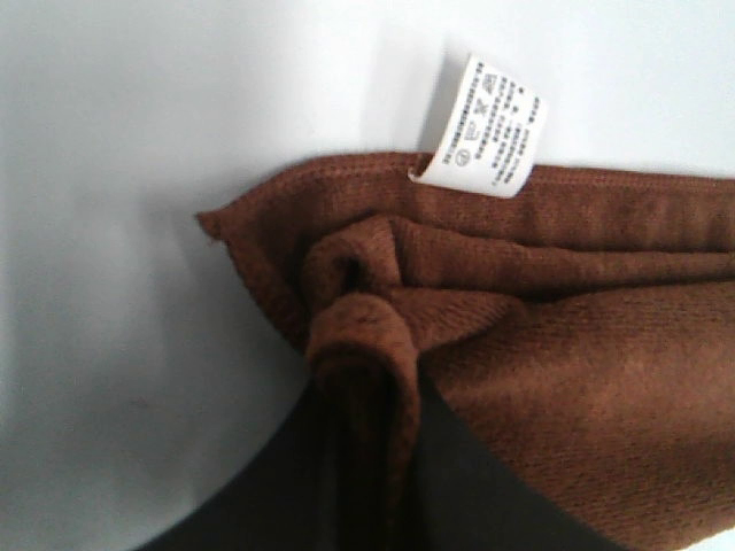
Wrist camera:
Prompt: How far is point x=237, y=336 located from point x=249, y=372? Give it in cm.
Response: 0.8 cm

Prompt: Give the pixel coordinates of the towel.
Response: x=551, y=346

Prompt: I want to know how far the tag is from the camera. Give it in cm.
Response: 12.1 cm

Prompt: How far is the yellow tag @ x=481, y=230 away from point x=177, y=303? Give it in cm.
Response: not in the image

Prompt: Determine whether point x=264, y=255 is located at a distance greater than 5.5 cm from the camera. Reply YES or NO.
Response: YES

